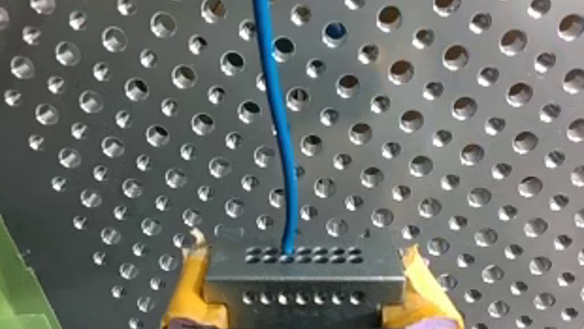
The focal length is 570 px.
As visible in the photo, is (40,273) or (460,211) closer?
(460,211)

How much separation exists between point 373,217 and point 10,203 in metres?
0.160

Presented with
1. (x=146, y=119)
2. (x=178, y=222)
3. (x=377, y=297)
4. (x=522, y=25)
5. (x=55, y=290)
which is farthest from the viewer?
(x=55, y=290)

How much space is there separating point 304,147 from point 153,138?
62 millimetres

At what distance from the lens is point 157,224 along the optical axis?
0.835 ft

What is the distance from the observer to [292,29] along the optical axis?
210mm

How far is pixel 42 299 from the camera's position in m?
0.275

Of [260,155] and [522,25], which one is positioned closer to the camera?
[522,25]

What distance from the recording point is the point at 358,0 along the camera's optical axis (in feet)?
0.677

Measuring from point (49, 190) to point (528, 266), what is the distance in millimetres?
211

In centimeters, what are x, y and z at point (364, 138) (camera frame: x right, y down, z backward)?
(2.9, -1.1, -22.9)

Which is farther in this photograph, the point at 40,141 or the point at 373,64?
the point at 40,141

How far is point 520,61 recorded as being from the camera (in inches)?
8.23

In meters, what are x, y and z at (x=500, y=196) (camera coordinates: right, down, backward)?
(0.085, 0.013, -0.233)

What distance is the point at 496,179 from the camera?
230 millimetres

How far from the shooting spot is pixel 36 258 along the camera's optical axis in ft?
0.866

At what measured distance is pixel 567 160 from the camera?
22.4cm

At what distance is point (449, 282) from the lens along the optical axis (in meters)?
0.257

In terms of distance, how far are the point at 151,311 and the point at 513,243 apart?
0.170 meters

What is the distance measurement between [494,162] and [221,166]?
11.1 centimetres

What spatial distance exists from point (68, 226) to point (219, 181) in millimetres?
74

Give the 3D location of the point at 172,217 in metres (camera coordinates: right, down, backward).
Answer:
(-0.053, 0.023, -0.249)

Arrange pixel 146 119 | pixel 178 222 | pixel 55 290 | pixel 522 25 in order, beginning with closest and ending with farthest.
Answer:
pixel 522 25
pixel 146 119
pixel 178 222
pixel 55 290
